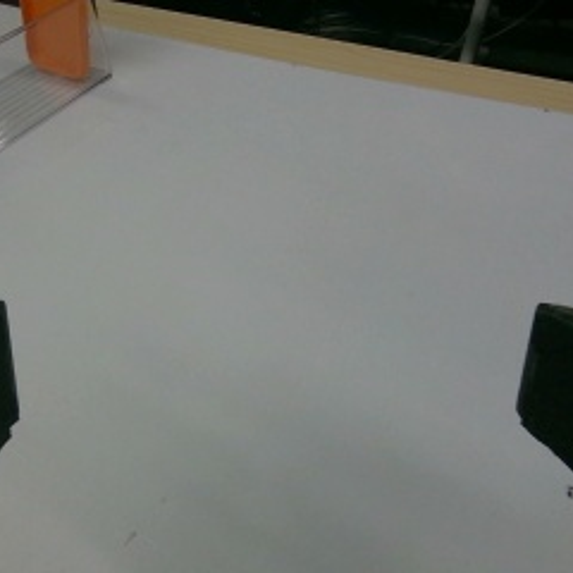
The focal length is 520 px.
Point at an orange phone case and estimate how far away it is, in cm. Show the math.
Location: (70, 60)
Opposite edges: (27, 39), (89, 39)
Apparent size = 89 - 27 = 62 px
Physical size ≈ 5.4 cm
Distance from the camera = focal length × physical size / apparent size = 520 × 5.4 / 62 = 45.3 cm
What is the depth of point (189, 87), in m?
0.443
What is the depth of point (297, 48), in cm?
51.1
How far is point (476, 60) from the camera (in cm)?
155.8
